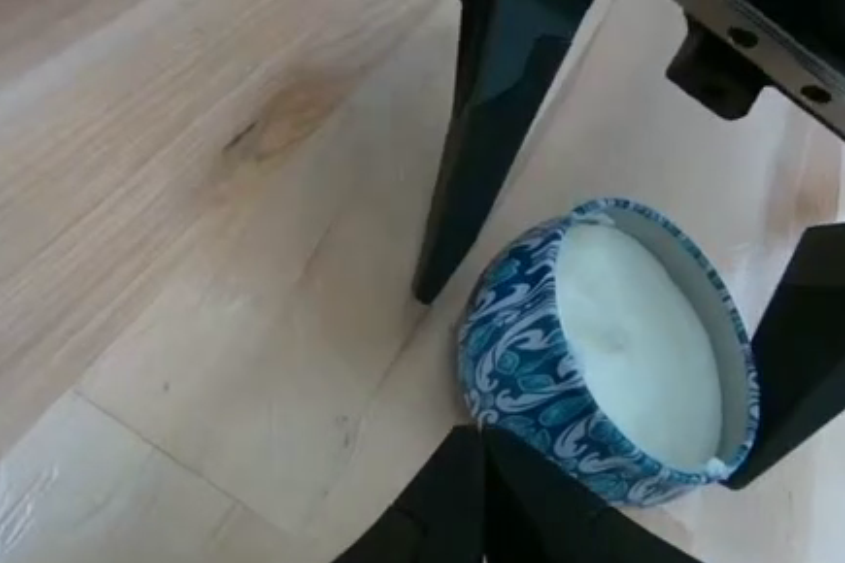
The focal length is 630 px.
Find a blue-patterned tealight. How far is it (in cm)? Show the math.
Position in the image: (527, 393)
Edge pixels: (487, 267), (755, 432)
Size in pixels = sqrt((755 - 487)^2 + (432 - 267)^2) = 315 px
True size ≈ 6.0 cm
Depth = focal length * true size / size in pixels = 630 * 6.0 / 315 = 12.0 cm
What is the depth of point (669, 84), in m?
0.24
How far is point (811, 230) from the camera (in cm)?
14.4
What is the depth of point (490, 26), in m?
0.11
